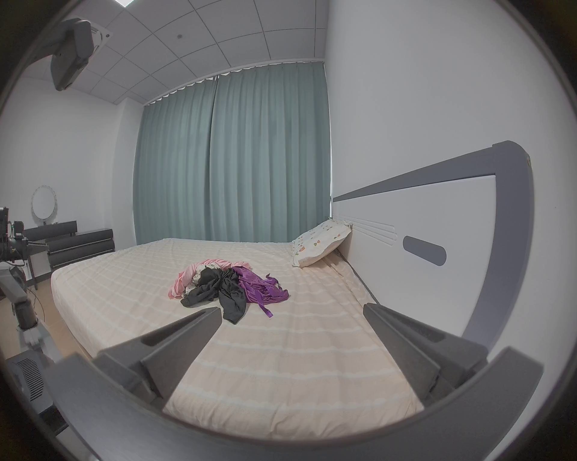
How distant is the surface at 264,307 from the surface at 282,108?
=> About 2.19 metres
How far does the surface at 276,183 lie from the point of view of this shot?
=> About 1.84 metres
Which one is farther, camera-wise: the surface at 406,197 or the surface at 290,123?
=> The surface at 290,123
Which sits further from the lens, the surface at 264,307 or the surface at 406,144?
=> The surface at 264,307
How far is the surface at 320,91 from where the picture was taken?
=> About 1.57 metres
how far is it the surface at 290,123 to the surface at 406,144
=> About 1.79 metres
